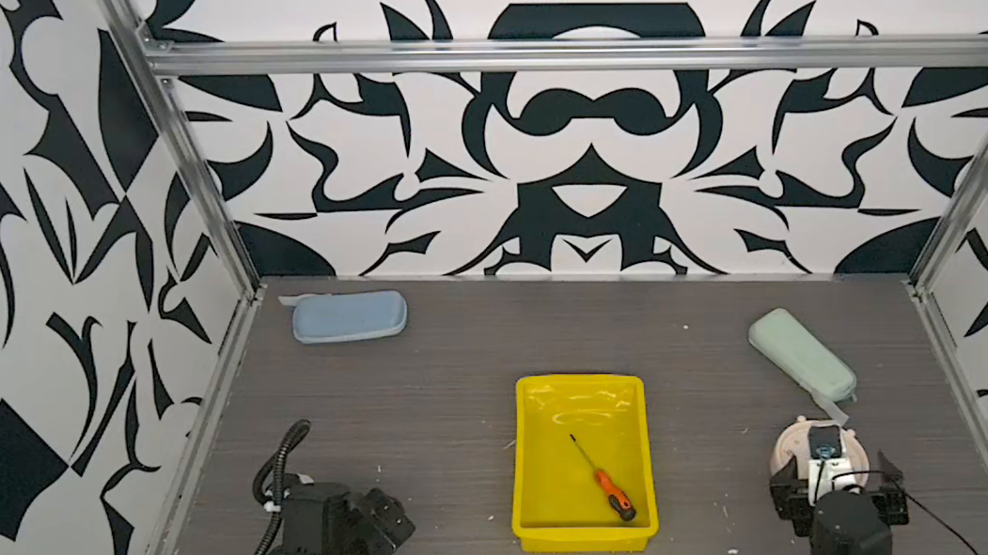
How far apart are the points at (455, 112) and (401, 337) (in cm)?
36.0
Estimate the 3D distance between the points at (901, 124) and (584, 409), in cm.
63.5
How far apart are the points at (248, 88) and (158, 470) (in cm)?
55.9
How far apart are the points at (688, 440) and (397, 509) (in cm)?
43.7
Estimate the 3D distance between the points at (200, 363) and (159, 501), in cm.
25.1
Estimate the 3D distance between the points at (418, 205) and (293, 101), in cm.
23.8
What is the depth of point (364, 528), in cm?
77.8
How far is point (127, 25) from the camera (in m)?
0.912
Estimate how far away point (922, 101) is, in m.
1.025
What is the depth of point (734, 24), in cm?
94.6
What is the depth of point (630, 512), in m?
0.939
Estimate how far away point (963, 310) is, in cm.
118.1
